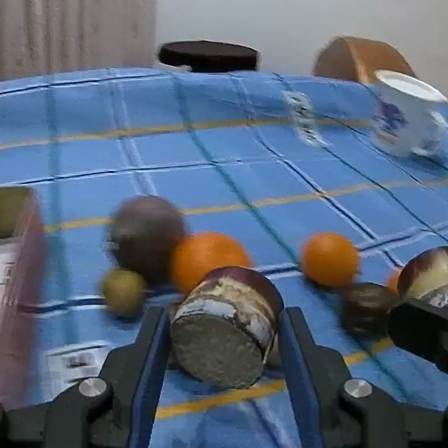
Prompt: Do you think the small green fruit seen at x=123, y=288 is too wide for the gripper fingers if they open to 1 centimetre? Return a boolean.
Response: true

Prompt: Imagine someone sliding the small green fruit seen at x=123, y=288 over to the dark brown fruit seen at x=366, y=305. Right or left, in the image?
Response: right

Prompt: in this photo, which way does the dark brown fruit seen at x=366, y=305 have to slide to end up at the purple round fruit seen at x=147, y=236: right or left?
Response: left

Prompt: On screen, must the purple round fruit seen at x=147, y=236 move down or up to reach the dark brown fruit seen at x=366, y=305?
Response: down

